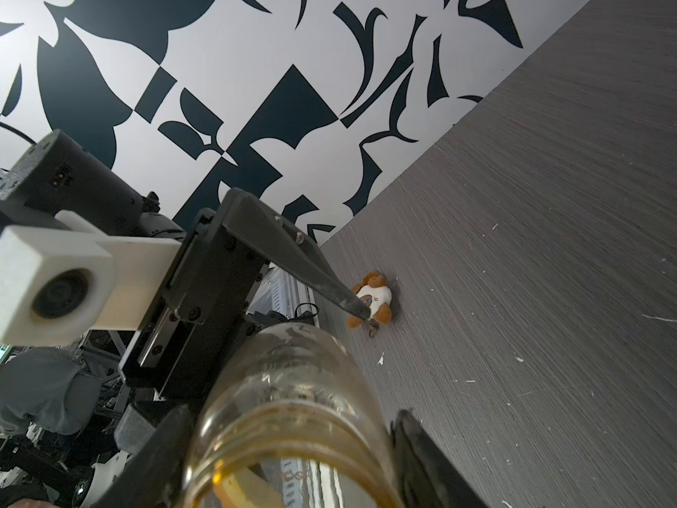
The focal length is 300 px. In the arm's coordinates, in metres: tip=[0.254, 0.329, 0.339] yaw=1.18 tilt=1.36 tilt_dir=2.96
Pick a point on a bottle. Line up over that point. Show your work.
Bottle: at (291, 454)
Spot straight below the gripper: below the image
Offset right in the image ≈ 0.012 m
Offset up in the image ≈ -0.013 m, ignoring height (the point only appears above the landing spot because of the viewpoint)
Image right, in the arm's axes = (cos(yaw), sin(yaw)) = (cos(1.18), sin(1.18)) = (0.381, 0.925)
Image up, in the arm's axes = (-sin(yaw), cos(yaw)) = (-0.925, 0.381)
Move = offset right × image right + offset up × image up = 0.012 × (0.381, 0.925) + (-0.013) × (-0.925, 0.381) = (0.017, 0.006) m
New position = tip + move = (0.254, 0.329) + (0.017, 0.006) = (0.271, 0.335) m
Distance to move = √(0.017² + 0.006²) = 0.018 m
Lined up before the move (within 0.02 m)? 0.018 < 0.02, so yes
